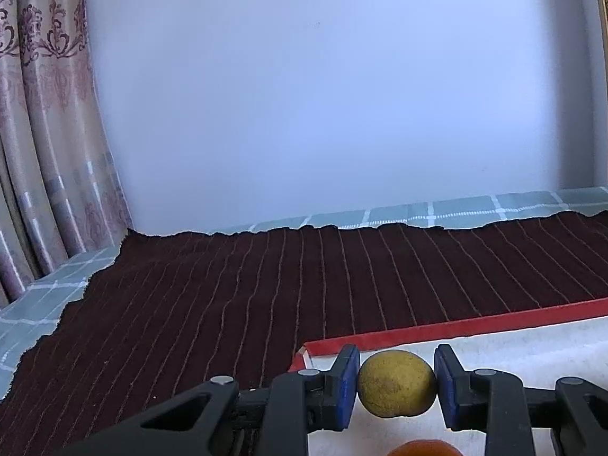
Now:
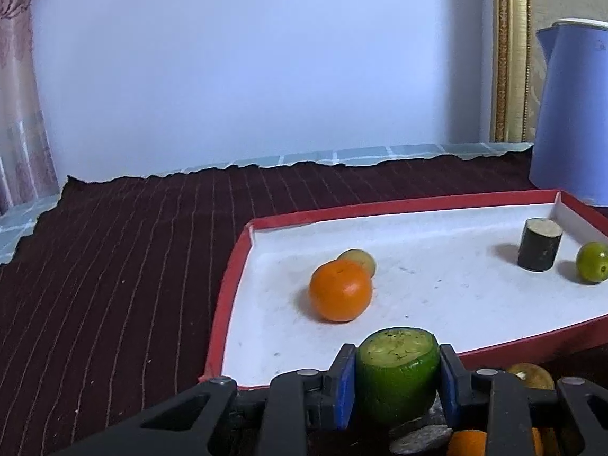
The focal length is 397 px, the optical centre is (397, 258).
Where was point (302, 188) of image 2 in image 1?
[387, 265]
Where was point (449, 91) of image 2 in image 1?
[558, 122]
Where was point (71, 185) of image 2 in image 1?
[132, 238]
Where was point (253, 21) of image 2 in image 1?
[328, 50]
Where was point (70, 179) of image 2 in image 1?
[130, 232]
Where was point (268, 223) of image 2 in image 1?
[329, 347]
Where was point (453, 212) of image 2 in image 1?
[588, 323]
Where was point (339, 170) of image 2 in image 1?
[435, 236]
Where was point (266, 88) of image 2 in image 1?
[349, 125]
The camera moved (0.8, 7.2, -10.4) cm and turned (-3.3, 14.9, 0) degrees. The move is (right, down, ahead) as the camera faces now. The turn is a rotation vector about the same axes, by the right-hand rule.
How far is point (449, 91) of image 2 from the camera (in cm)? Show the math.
Match in image 1: (558, 122)
Lens distortion: too large to triangulate
Depth ~ 83.2 cm
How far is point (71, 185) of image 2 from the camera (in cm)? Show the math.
Match in image 1: (132, 238)
Lens distortion: too large to triangulate
Depth ~ 53.6 cm
